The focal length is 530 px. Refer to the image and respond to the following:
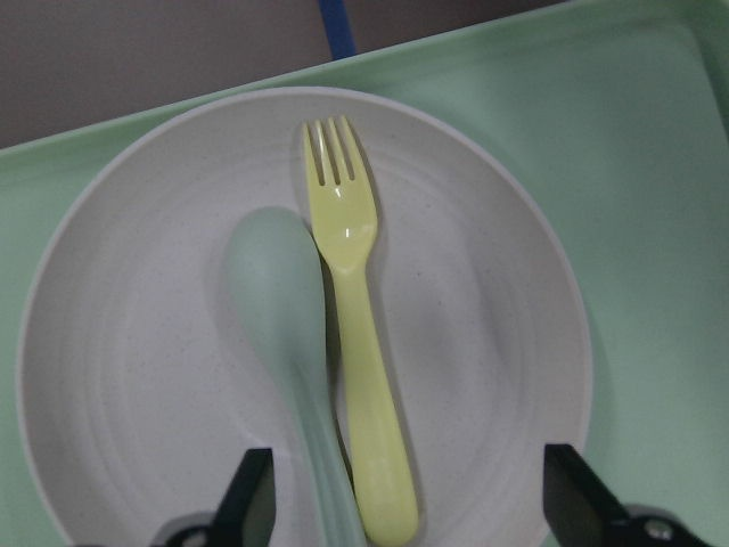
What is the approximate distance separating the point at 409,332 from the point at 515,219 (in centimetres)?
6.0

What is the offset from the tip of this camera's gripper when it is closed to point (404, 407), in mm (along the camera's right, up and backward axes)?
(3, 5, -51)

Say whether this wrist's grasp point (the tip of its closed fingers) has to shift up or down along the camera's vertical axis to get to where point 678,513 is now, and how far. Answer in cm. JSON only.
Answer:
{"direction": "down", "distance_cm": 3.6}

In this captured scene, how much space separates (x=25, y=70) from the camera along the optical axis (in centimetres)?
22.7

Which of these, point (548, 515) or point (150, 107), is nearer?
point (548, 515)

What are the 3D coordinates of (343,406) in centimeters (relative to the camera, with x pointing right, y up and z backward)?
(-0.9, -5.2, -21.0)

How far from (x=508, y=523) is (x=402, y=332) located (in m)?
0.09

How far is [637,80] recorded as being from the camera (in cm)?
21.8

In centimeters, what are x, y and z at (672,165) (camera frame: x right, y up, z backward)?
(12.5, 4.5, -21.5)

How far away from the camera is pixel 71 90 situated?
22.7cm

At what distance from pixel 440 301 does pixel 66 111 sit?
17.8cm

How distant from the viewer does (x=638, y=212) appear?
0.21 meters

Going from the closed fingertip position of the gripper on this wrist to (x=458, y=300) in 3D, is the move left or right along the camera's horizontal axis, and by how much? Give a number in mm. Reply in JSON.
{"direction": "right", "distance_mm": 25}

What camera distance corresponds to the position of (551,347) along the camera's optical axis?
0.20m

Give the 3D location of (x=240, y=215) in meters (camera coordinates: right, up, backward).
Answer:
(-0.051, 0.024, -0.215)

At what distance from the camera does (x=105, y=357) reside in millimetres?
208

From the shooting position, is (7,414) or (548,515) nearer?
(548,515)

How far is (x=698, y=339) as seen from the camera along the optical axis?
0.690 ft

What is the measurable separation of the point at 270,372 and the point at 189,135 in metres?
0.10

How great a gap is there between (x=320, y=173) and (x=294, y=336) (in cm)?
6.6

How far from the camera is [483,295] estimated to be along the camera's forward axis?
0.21 meters

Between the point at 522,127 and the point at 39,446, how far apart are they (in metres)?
0.22

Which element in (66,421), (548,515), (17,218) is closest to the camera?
(548,515)

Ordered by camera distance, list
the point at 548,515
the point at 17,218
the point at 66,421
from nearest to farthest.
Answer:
1. the point at 548,515
2. the point at 66,421
3. the point at 17,218

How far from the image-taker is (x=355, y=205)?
20.9 cm

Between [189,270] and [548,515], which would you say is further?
[189,270]

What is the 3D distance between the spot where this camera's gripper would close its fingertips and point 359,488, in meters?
0.05
